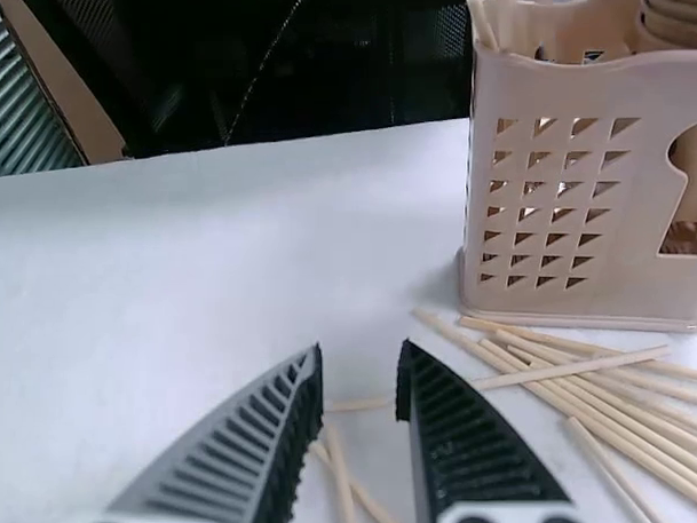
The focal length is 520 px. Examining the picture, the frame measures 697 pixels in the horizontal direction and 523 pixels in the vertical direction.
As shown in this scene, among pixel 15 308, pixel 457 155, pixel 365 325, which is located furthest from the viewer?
pixel 457 155

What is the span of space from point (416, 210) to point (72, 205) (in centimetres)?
27.9

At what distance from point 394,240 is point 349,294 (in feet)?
0.184

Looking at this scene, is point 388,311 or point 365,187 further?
point 365,187

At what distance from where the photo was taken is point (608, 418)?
0.243m

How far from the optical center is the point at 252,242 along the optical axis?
1.206ft

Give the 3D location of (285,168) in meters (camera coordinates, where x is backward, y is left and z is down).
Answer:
(-0.430, 0.052, -0.077)

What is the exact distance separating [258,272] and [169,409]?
0.105 meters

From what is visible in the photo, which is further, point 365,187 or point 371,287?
point 365,187

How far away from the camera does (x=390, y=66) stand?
0.542 metres

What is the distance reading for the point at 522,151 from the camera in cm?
21.8

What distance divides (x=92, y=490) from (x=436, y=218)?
0.257 metres

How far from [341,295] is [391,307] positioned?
33mm

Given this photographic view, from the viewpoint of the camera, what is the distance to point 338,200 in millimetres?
390

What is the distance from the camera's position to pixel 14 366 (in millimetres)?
307

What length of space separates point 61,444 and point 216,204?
7.96 inches

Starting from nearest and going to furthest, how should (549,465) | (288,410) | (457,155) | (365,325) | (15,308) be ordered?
(288,410)
(549,465)
(365,325)
(15,308)
(457,155)

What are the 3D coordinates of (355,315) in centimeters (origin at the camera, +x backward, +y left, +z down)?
(-30.6, -0.4, 3.2)

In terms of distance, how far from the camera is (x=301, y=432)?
0.362ft

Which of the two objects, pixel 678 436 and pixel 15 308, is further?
pixel 15 308

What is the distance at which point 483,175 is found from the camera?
23.3 centimetres

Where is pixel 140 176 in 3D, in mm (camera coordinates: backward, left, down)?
(-446, 178, -73)

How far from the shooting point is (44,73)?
32.15 inches
